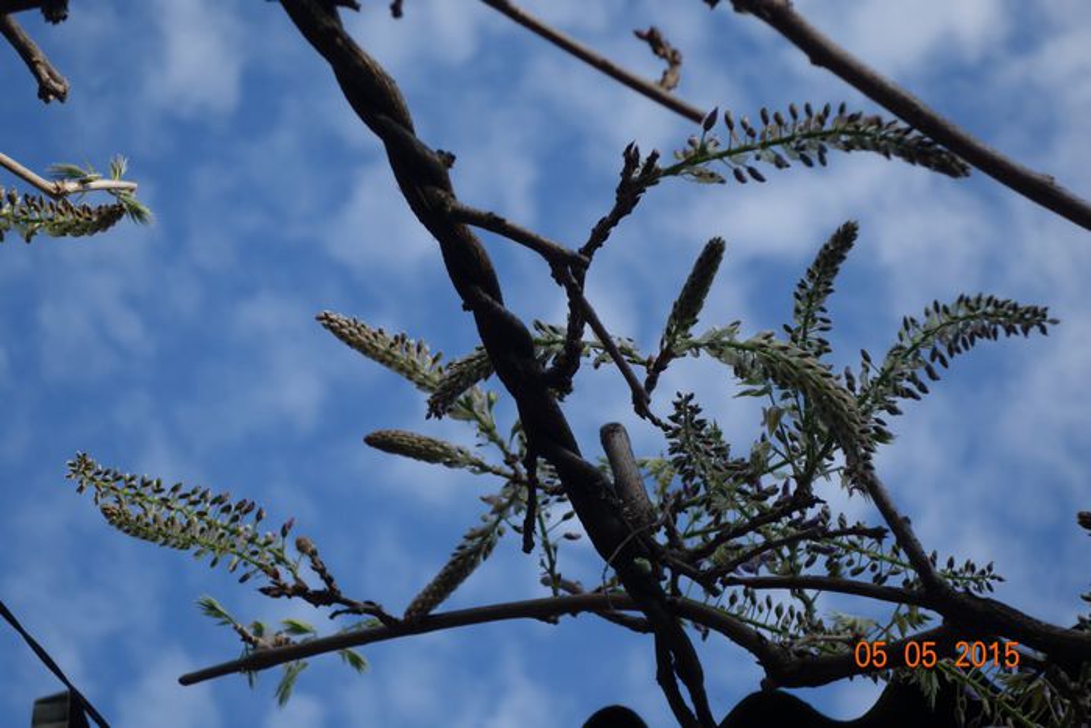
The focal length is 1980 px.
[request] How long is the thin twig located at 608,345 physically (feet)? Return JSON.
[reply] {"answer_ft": 0.4}
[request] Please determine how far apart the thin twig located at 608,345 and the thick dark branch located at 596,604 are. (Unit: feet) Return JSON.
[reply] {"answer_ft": 1.0}
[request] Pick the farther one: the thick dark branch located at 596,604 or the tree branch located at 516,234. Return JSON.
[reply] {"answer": "thick dark branch"}
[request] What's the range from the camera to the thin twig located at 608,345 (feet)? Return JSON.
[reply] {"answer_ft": 4.4}
